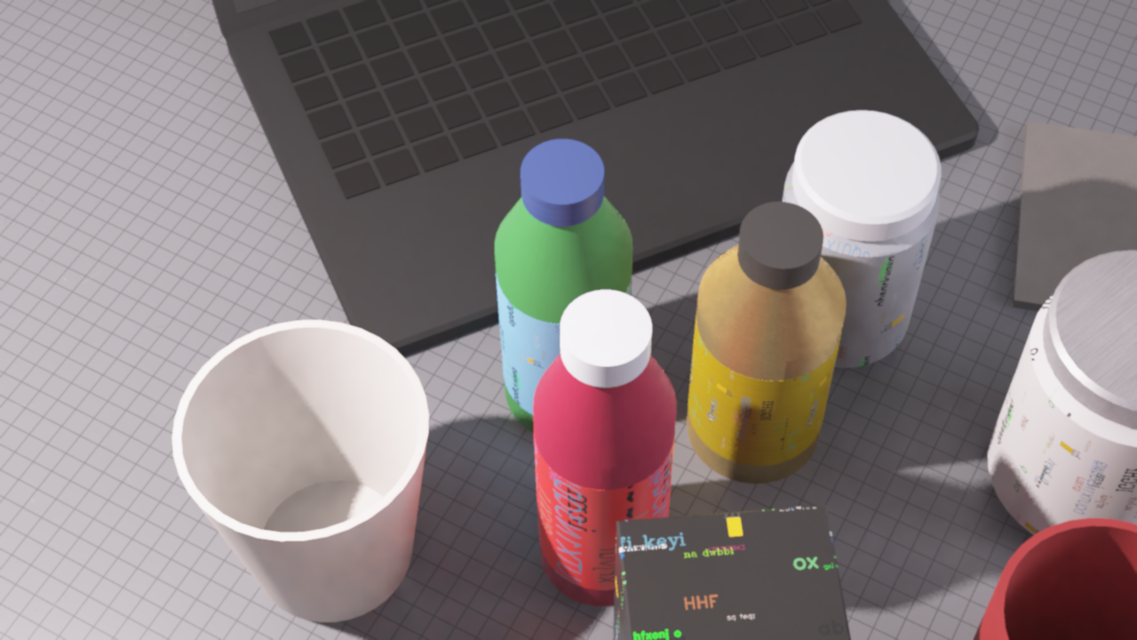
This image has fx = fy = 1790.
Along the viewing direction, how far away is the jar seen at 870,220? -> 0.679 metres
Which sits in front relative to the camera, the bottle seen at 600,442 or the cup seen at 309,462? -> The bottle
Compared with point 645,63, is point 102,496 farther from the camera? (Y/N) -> N
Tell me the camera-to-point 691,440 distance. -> 0.743 metres
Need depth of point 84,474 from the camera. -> 0.740 metres
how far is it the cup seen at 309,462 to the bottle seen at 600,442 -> 0.164 metres
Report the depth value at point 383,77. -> 0.843 metres
